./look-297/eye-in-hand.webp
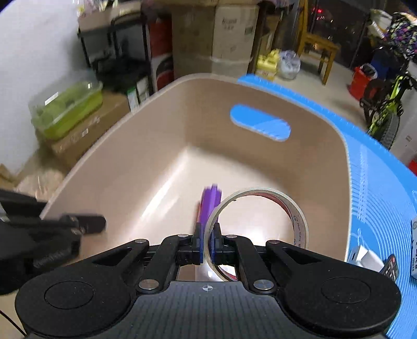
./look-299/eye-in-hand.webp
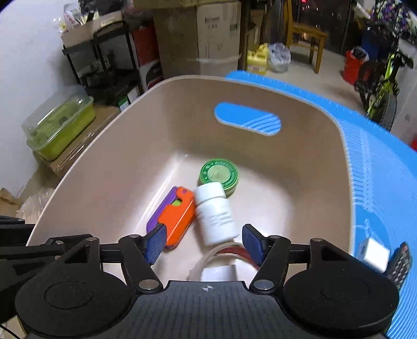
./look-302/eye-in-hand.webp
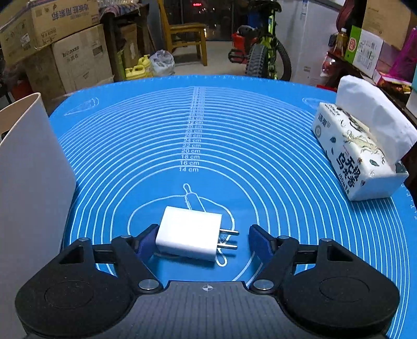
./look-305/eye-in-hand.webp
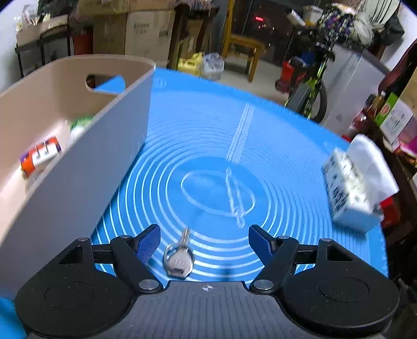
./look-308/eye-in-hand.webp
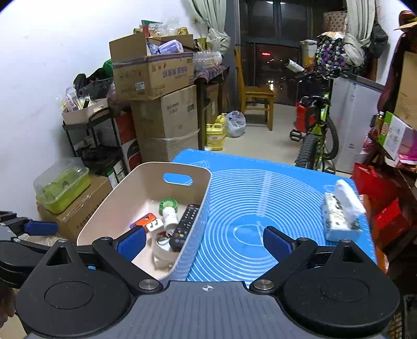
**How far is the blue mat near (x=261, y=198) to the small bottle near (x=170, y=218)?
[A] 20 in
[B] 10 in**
[B] 10 in

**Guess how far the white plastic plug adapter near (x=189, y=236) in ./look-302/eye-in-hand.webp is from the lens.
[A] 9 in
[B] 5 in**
[B] 5 in

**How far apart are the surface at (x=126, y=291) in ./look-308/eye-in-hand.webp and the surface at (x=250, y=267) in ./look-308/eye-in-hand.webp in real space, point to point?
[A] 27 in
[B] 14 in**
[B] 14 in

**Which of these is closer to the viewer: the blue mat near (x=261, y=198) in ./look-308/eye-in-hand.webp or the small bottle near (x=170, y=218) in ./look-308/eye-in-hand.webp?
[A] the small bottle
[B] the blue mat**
[A] the small bottle

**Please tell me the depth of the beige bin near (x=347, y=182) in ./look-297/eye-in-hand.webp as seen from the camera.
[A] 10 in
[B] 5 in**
[B] 5 in

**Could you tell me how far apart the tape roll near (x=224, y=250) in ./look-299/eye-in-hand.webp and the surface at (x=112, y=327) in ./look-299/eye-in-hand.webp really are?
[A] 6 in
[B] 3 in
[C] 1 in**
[A] 6 in

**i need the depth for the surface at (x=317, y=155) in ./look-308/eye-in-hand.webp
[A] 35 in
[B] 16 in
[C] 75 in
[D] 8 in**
[A] 35 in

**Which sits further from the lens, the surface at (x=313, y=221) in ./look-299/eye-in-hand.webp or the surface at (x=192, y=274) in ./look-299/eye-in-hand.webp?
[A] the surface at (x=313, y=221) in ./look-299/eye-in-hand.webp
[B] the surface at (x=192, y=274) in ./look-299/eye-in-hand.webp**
[B] the surface at (x=192, y=274) in ./look-299/eye-in-hand.webp

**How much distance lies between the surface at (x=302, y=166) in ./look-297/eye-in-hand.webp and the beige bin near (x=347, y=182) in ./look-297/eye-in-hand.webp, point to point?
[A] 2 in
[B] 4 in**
[B] 4 in

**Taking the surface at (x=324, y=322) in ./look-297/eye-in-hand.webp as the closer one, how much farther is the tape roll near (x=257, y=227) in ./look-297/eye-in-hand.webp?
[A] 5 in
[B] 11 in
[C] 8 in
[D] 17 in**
[C] 8 in

